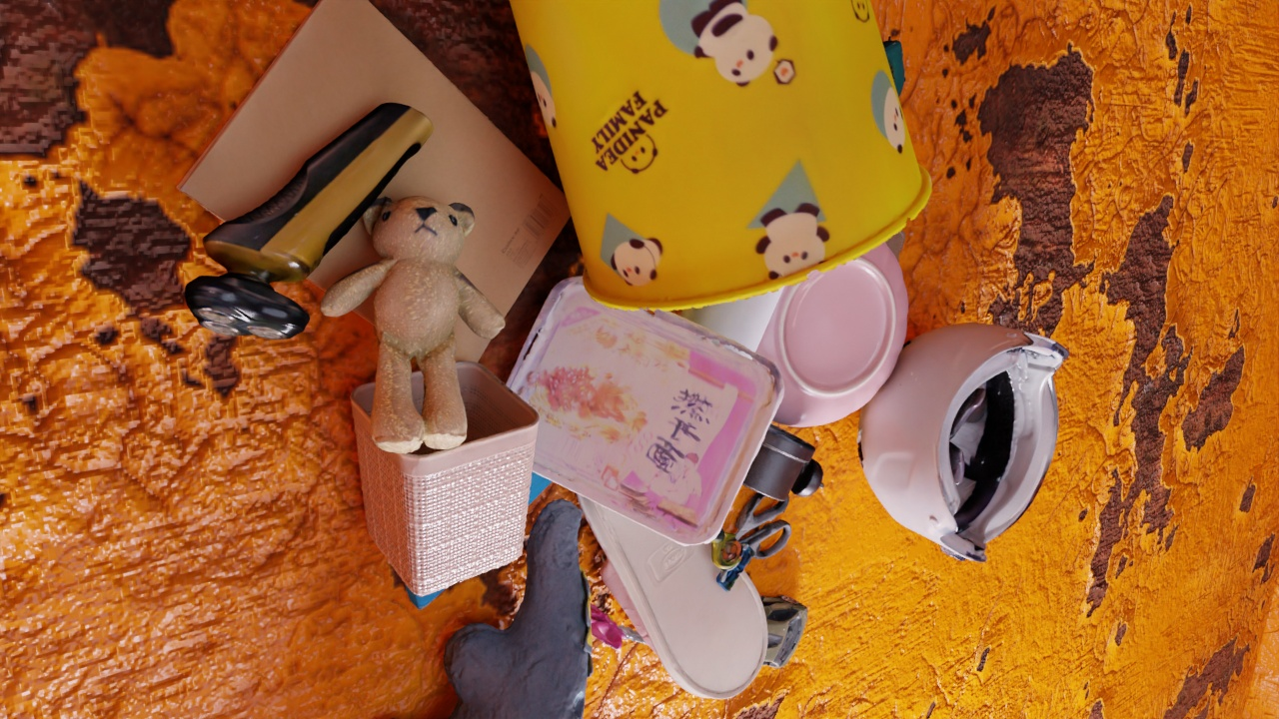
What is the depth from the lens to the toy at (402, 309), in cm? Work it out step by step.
Edge pixels: (412, 196), (412, 453)
Actual size across the view ~ 14.5 cm
Size in pixels = 453 - 196 = 257 px
Focal length ~ 920 px
Distance from the camera = focal length * actual size / size in pixels = 920 * 14.5 / 257 = 51.9 cm
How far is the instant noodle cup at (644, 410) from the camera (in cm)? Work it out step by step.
Edge pixels: (520, 352), (752, 463)
Actual size across the view ~ 17.8 cm
Size in pixels = sqrt((752 - 520)**2 + (463 - 352)**2) = 257 px
Distance from the camera = focal length * actual size / size in pixels = 920 * 17.8 / 257 = 63.7 cm
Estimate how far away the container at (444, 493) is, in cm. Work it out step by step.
Edge pixels: (457, 363), (457, 582)
Actual size across the view ~ 13.7 cm
Size in pixels = 582 - 363 = 219 px
Distance from the camera = focal length * actual size / size in pixels = 920 * 13.7 / 219 = 57.6 cm
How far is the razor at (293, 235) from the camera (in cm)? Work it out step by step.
Edge pixels: (383, 103), (229, 336)
Actual size across the view ~ 15.2 cm
Size in pixels = sqrt((383 - 229)**2 + (336 - 103)**2) = 279 px
Distance from the camera = focal length * actual size / size in pixels = 920 * 15.2 / 279 = 50.1 cm
